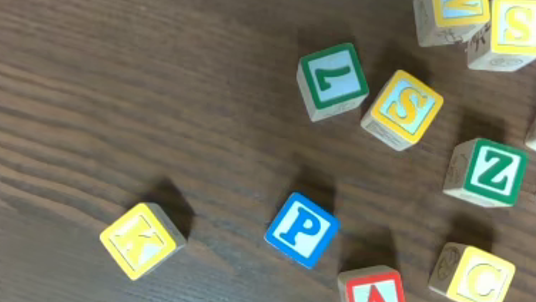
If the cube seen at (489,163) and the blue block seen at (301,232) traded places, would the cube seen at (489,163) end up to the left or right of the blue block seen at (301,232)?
Left.

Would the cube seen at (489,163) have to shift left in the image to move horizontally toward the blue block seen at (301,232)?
Yes.

